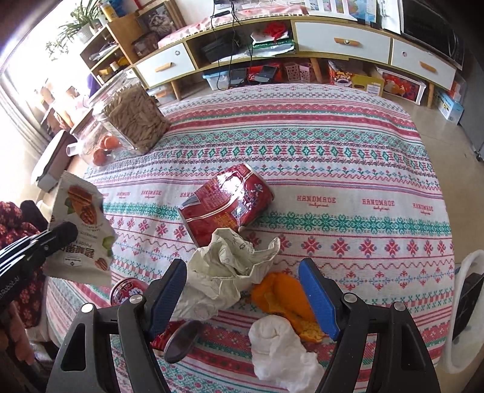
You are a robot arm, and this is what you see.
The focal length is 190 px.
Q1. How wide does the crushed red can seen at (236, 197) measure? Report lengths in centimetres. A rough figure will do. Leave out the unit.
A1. 8

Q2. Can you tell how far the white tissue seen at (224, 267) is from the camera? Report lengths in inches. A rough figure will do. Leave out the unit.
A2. 5

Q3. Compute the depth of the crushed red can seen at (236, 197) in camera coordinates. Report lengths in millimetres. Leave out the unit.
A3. 163

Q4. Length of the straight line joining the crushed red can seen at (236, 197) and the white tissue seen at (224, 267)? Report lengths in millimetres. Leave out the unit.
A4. 63

